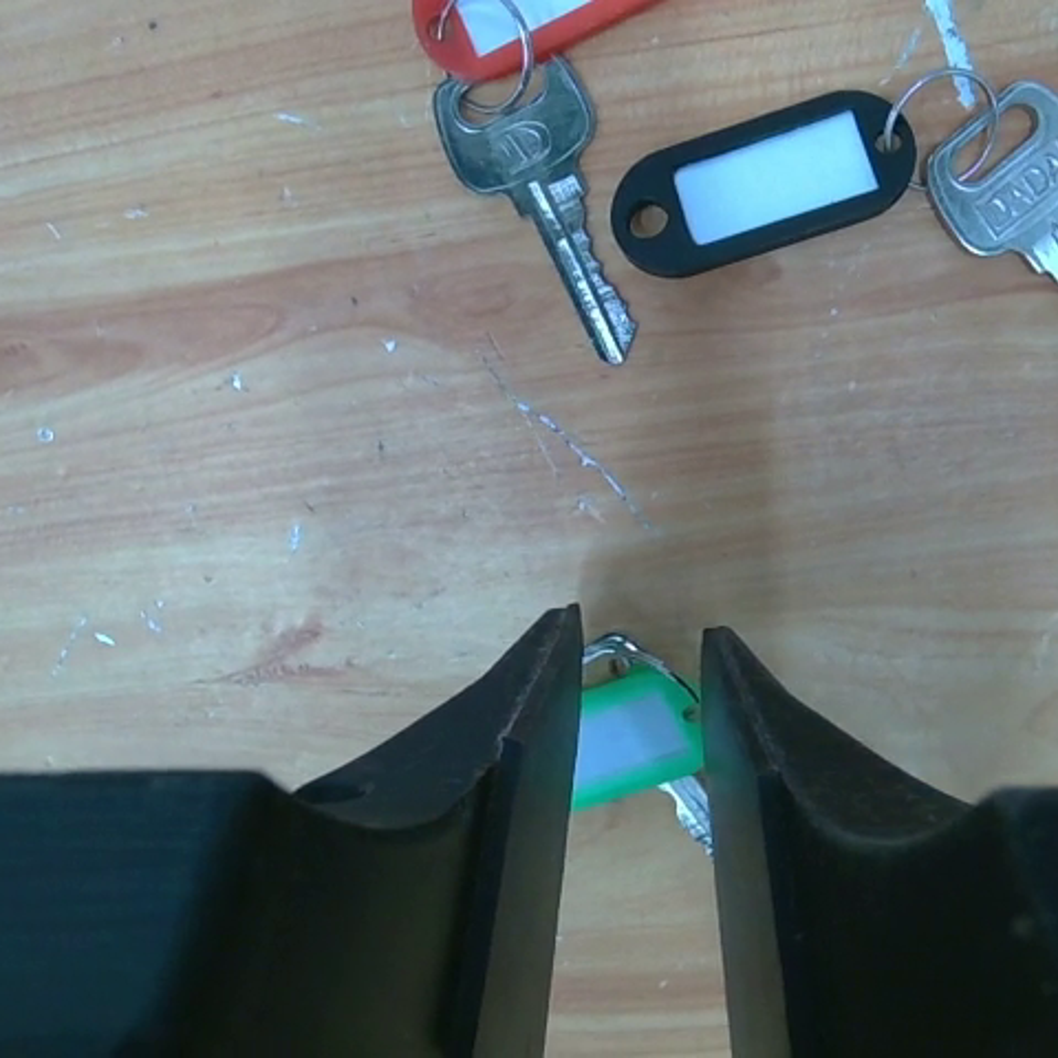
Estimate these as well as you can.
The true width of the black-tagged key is 0.021 m.
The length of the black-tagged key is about 0.048 m.
